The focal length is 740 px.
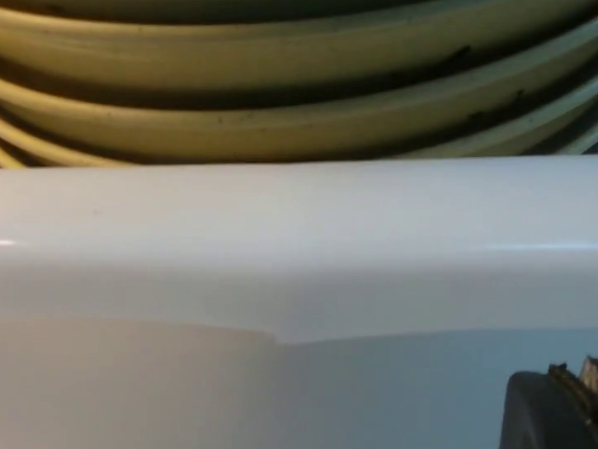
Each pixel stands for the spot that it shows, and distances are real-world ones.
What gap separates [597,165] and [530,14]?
0.037m

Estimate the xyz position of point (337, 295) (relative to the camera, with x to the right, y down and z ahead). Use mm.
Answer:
(6, 12, 123)

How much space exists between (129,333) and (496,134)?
95 mm

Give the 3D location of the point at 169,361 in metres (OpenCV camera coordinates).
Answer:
(-0.032, 0.034, 0.181)

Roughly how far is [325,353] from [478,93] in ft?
0.225

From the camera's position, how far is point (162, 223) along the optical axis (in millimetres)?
130

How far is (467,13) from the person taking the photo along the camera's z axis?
0.147 meters

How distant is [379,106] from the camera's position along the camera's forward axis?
0.493ft

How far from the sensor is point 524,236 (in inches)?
4.82

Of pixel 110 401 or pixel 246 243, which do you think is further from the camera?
pixel 110 401

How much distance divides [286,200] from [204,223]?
0.015 m

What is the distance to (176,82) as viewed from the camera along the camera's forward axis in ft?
0.509

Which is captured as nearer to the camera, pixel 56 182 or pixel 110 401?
pixel 56 182

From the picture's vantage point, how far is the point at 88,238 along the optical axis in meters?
0.128

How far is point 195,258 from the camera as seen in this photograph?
0.125 metres

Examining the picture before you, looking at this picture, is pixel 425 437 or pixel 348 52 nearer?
pixel 348 52

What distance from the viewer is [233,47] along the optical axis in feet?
0.479

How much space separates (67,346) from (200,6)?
0.087m

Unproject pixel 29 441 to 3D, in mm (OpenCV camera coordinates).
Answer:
(-77, 63, 213)

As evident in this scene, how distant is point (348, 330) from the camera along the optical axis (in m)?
0.127

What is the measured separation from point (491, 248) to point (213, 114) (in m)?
0.063
